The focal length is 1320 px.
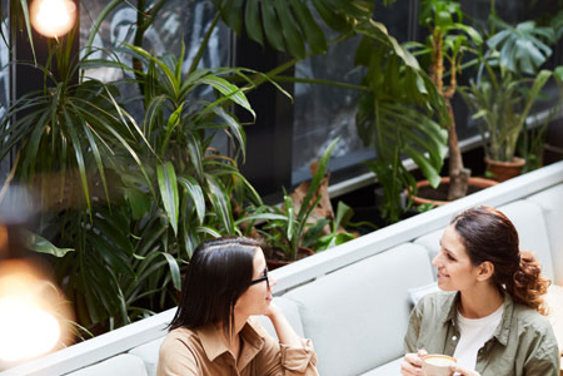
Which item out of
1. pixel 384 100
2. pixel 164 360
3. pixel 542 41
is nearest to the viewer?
pixel 164 360

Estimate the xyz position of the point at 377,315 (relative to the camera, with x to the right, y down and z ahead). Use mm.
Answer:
(367, 487, 5058)

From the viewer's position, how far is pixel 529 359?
3748mm

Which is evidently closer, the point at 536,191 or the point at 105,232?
the point at 105,232

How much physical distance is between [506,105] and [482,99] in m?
0.13

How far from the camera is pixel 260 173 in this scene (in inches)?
240

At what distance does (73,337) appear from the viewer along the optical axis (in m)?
4.49

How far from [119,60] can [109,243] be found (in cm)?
76

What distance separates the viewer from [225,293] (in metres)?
3.56

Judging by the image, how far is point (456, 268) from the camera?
3782 millimetres

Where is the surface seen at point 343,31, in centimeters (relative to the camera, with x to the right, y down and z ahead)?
(26, -66, 560)

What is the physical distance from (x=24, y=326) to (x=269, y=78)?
1.72 meters

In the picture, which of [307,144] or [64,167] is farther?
[307,144]

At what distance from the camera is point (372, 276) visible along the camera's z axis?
5.10 metres

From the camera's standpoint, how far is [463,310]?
393cm

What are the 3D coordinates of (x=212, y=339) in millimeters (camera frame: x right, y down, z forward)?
(-190, 412, 3596)

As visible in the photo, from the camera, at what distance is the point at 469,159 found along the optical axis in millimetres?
7551

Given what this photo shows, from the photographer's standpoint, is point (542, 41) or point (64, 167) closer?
point (64, 167)

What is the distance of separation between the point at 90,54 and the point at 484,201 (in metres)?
1.94

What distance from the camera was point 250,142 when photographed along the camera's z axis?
599cm

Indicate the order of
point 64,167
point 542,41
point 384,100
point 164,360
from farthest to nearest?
point 542,41 > point 384,100 > point 64,167 > point 164,360

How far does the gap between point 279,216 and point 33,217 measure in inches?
41.2

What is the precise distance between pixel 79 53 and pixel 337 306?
1369mm
